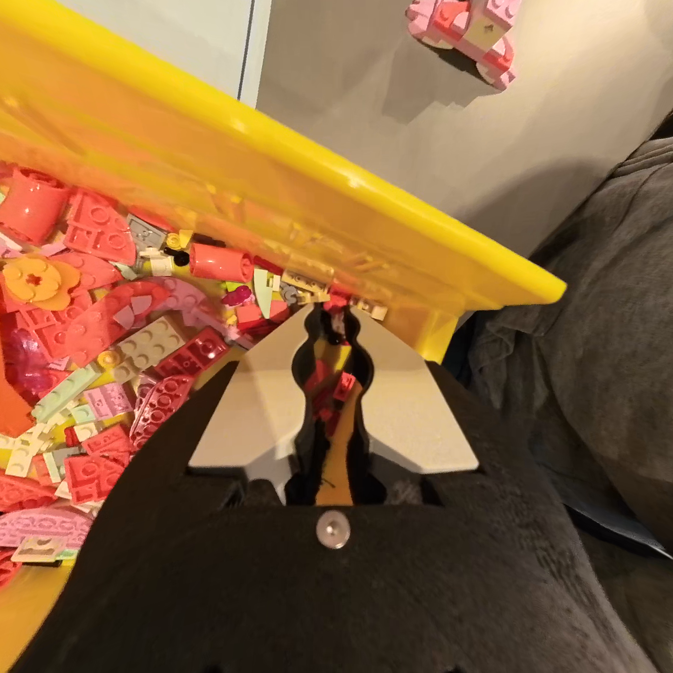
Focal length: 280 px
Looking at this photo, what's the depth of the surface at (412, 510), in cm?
5.3

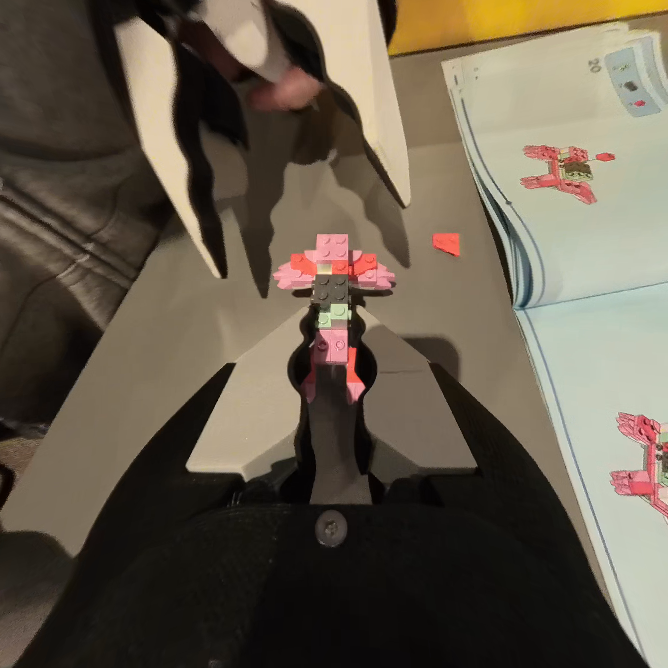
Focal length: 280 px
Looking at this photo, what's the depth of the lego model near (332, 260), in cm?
13.9

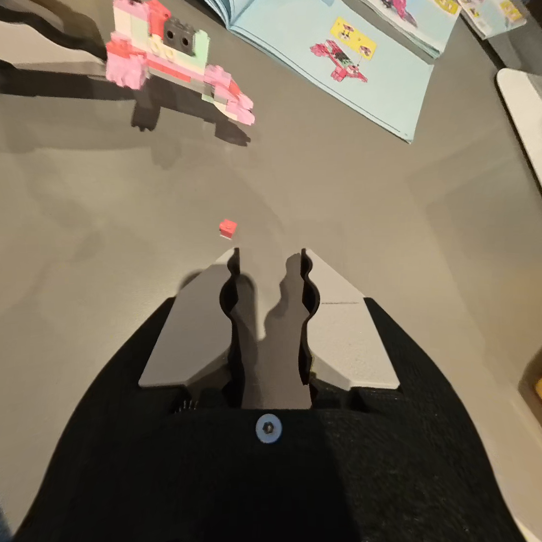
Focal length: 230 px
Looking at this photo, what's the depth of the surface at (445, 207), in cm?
21.6

